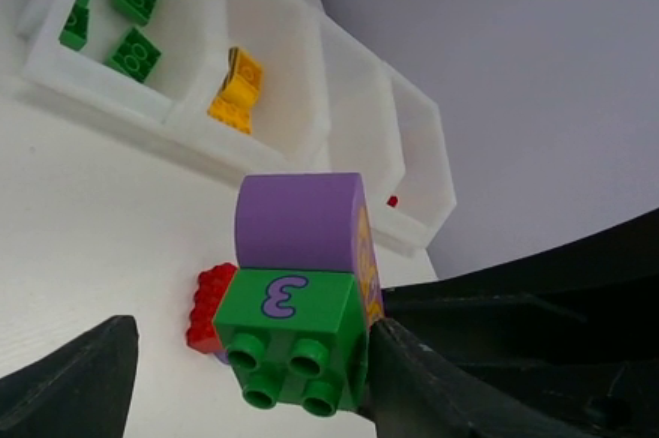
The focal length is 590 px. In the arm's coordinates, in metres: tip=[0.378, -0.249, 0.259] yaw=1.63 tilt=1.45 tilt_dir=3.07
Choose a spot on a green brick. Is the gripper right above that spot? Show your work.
Green brick: at (291, 329)
Going straight down, the gripper lands at: (248, 329)
Gap right in the picture: about -0.004 m
Gap up in the picture: about -0.007 m
Picture right, in the arm's axes = (cos(yaw), sin(yaw)) = (cos(1.63), sin(1.63)) = (-0.059, 0.998)
Picture up, in the arm's axes = (-sin(yaw), cos(yaw)) = (-0.998, -0.059)
Move = gap right * picture right + gap up * picture up = -0.004 * (-0.059, 0.998) + (-0.007) * (-0.998, -0.059) = (0.007, -0.004) m
Goal = tip + move = (0.378, -0.249) + (0.007, -0.004) = (0.385, -0.253) m
Distance to move = sqrt(0.007^2 + (-0.004)^2) = 0.008 m
Lined up (within 0.02 m)? 0.008 < 0.02, so yes
